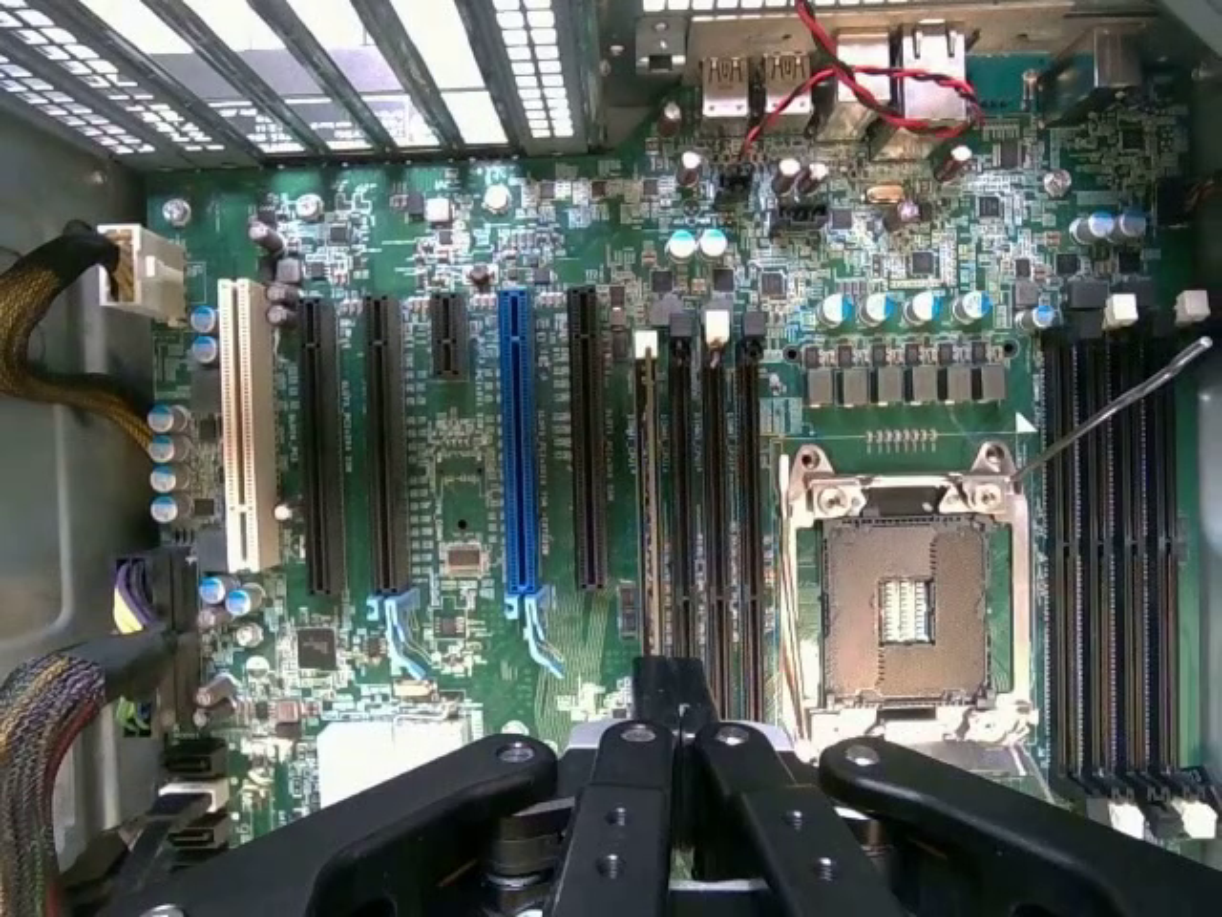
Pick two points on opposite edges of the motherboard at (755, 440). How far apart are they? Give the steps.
Real size ≈ 31.5 cm
Edge pixels: (157, 470), (1193, 419)
Apparent size = √((1193 - 157)² + (470 - 419)²) = 1037 px
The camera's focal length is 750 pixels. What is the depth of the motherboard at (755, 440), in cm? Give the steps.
Depth = focal length · real size / apparent size = 750 · 31.5 / 1037 = 22.8 cm
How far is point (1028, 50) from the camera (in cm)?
21.2
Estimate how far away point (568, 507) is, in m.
0.232
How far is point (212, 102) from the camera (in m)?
0.192
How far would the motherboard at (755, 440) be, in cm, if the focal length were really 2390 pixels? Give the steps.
Depth = focal length · real size / apparent size = 2390 · 31.5 / 1037 = 72.6 cm
